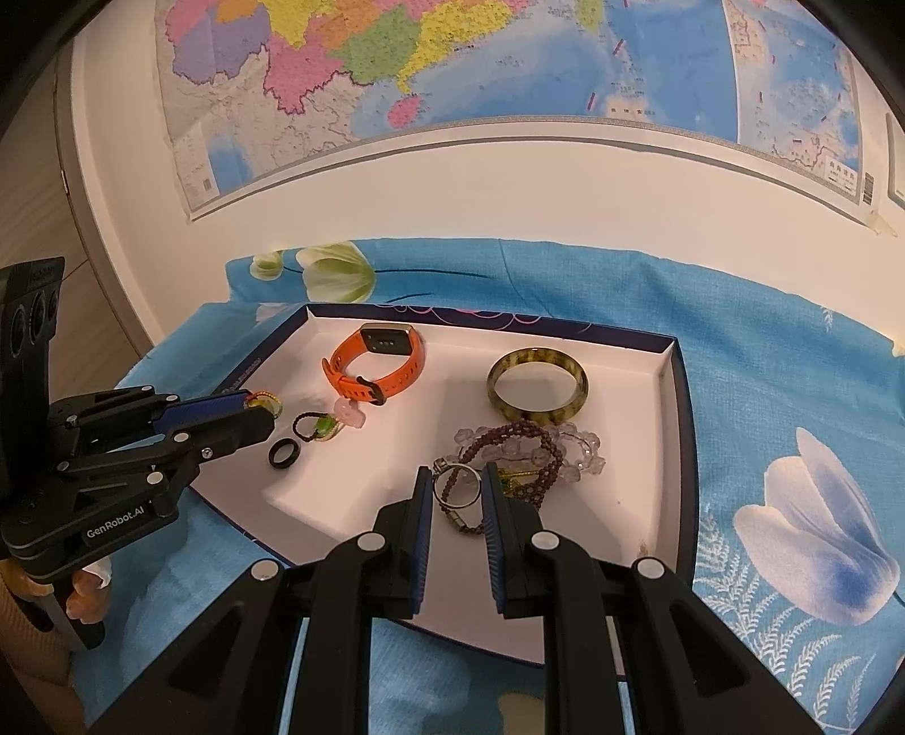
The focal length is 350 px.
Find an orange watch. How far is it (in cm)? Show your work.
Position in the image: (378, 338)
Endpoints: (339, 393), (416, 331)
Apparent size = sqrt((416 - 339)^2 + (393 - 331)^2) = 99 px
Real size ≈ 6.7 cm
Depth = focal length * real size / apparent size = 350 * 6.7 / 99 = 23.7 cm
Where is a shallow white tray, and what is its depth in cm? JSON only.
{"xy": [623, 514], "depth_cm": 14.4}
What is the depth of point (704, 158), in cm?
16.3
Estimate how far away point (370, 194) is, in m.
0.310
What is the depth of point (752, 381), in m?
0.179
